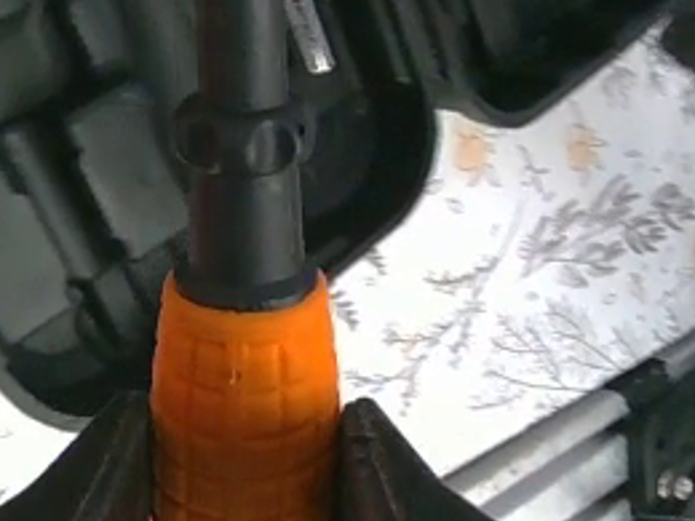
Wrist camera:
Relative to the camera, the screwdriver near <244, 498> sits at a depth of 126 millimeters.
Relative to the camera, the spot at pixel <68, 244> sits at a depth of 235 millimeters.
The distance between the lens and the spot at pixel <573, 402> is 409 millimeters.
